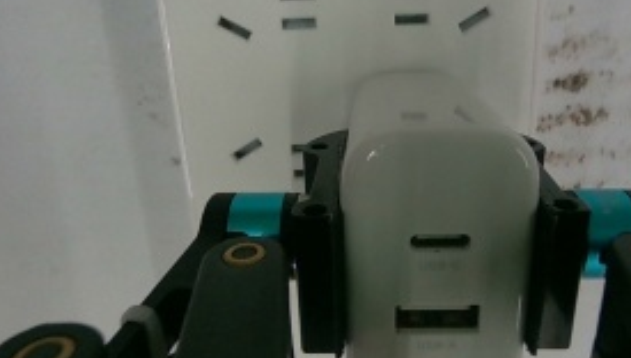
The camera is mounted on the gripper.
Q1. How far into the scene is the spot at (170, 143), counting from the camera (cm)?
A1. 15.1 centimeters

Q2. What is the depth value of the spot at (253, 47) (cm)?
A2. 11.2 centimeters

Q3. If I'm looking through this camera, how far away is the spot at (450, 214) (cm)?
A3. 7.6 centimeters

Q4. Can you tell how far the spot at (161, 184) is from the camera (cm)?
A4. 15.6 centimeters

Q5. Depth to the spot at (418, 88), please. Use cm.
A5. 8.7 centimeters

